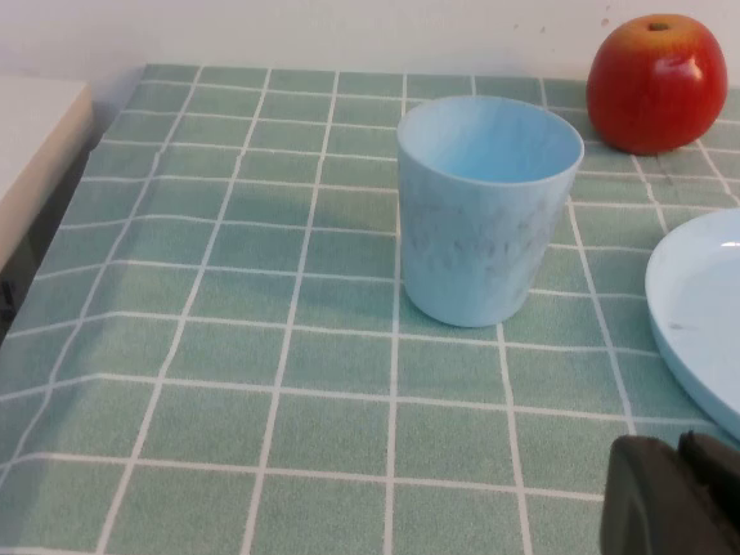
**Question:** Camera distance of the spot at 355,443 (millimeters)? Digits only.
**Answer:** 310

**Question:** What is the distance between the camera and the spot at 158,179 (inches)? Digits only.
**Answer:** 18.1

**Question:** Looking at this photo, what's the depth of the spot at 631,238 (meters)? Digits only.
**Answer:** 0.429

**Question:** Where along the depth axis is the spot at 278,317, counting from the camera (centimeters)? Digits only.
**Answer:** 36.8

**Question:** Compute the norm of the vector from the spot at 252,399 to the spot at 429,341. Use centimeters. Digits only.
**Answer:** 8.6

